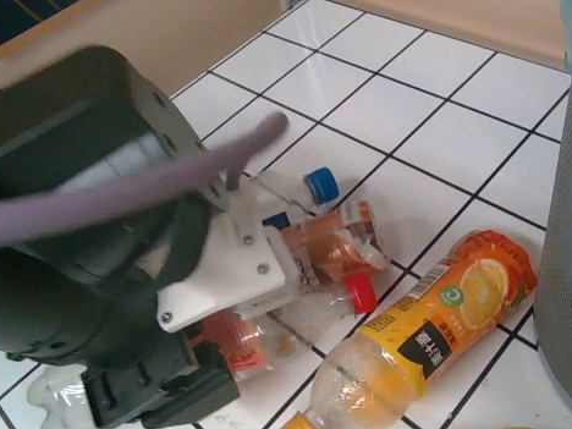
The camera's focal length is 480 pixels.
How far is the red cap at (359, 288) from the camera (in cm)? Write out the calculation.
Real size ≈ 3.0 cm
Endpoints: (356, 274), (366, 312)
Apparent size = √((366 - 356)² + (312 - 274)²) = 39 px
Depth = focal length · real size / apparent size = 480 · 3.0 / 39 = 36.9 cm
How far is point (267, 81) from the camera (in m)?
0.590
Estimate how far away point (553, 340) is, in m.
0.305
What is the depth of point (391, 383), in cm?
30.3
